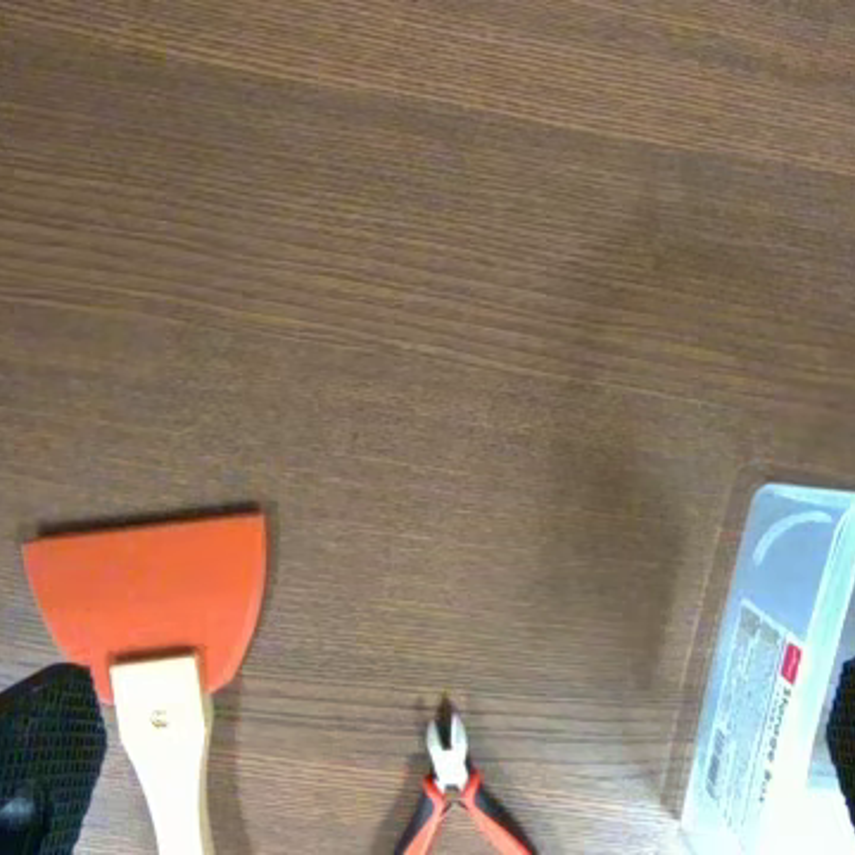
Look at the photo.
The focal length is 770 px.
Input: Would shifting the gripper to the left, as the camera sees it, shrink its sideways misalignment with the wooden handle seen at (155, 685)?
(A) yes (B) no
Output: (A) yes
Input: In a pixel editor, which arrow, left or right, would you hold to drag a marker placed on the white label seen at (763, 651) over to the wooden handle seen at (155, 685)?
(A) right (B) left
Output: (B) left
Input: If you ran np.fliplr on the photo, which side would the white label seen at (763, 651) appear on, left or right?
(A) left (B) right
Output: (A) left
